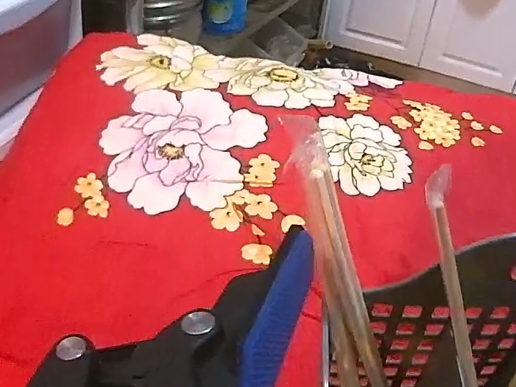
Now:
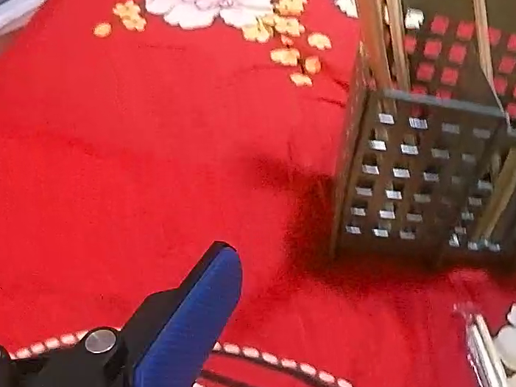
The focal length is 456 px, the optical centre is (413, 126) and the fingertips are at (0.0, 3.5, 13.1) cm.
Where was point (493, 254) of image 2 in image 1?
out of view
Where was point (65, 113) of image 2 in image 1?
[34, 330]
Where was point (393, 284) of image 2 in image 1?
out of view
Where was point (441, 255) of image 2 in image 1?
out of view
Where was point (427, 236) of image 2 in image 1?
out of view
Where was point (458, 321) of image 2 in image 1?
out of view
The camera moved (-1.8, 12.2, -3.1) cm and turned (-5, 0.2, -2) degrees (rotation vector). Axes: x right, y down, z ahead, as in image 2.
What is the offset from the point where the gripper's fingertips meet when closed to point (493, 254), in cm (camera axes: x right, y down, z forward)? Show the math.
In image 1: out of view, so can't triangulate
Depth by eye: about 25.1 cm
Right of the camera: about 4.6 cm
Down from the camera: about 7.3 cm
Offset = (right, down, depth) - fingertips = (4.6, 7.3, 25.1) - (0.0, 3.5, 13.1) = (4.6, 3.8, 12.0) cm
Would closing now pinch that exact spot? no
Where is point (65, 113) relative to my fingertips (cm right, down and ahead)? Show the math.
In image 1: (34, 330)
Lens distortion: too large to triangulate
Depth by eye: about 23.9 cm
Right of the camera: about -23.4 cm
Down from the camera: about -0.9 cm
Offset = (right, down, depth) - fingertips = (-23.4, -0.9, 23.9) - (0.0, 3.5, 13.1) = (-23.4, -4.4, 10.8) cm
Would closing now pinch that exact spot? no
